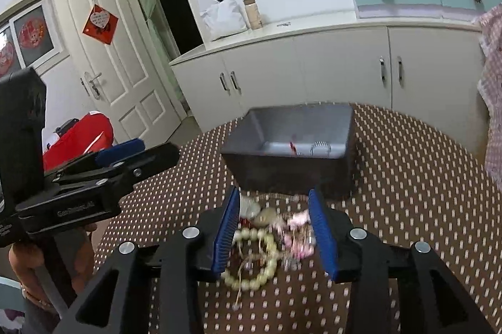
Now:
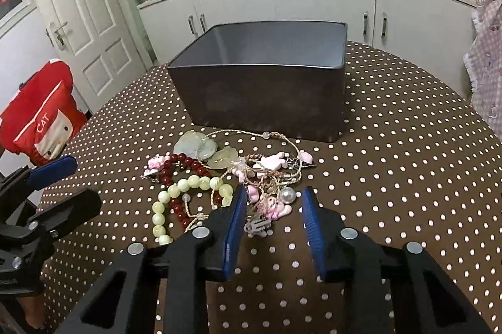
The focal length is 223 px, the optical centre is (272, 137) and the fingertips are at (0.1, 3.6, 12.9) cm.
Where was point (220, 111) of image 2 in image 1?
[261, 180]
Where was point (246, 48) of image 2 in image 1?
[277, 131]
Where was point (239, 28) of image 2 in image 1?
[270, 112]
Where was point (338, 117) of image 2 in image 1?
[349, 181]
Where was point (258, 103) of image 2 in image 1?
[289, 172]
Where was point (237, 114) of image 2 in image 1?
[275, 184]
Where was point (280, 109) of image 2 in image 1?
[306, 177]
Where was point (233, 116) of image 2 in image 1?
[271, 184]
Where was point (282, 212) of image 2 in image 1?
[308, 253]
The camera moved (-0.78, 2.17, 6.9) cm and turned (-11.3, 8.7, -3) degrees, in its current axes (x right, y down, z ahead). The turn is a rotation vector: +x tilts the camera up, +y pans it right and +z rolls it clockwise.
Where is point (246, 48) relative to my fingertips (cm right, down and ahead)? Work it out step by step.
In image 1: (277, 131)
Lens distortion: too large to triangulate
Depth by eye ≈ 23.0 cm
Right of the camera ≈ -2.9 cm
Down from the camera ≈ -9.9 cm
Offset = (right, down, depth) − fingertips = (-2.9, -9.9, 23.0) − (0.1, 3.6, 12.9) = (-3.0, -13.5, 10.1) cm
Between the fingers? no
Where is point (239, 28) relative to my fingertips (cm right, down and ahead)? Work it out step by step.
In image 1: (270, 112)
Lens distortion: too large to triangulate
Depth by eye ≈ 21.4 cm
Right of the camera ≈ -3.5 cm
Down from the camera ≈ -11.7 cm
Offset = (right, down, depth) − fingertips = (-3.5, -11.7, 21.4) − (0.1, 3.6, 12.9) = (-3.6, -15.3, 8.5) cm
Between the fingers? no
